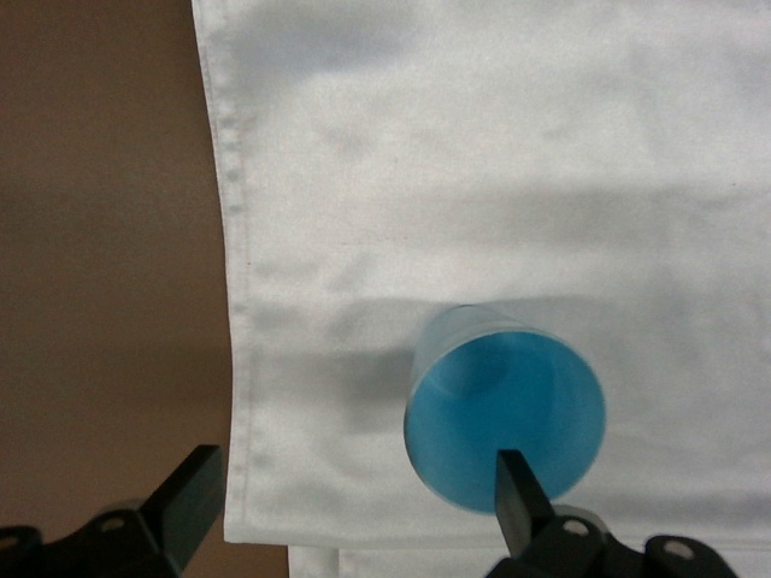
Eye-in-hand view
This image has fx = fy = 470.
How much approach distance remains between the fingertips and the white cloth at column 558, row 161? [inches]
Roughly 3.3 inches.
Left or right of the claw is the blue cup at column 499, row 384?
Right, I think.
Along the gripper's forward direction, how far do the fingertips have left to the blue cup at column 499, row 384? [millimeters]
Still 92 millimeters.
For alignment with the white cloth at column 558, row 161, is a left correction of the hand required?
No
